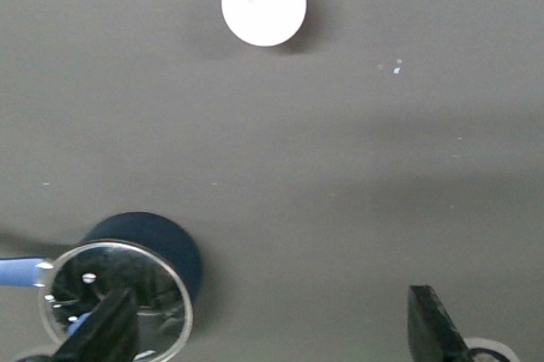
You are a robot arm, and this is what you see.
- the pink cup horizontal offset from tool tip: left 0.03 m
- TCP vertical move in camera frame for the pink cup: up
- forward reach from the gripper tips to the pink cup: 0.35 m
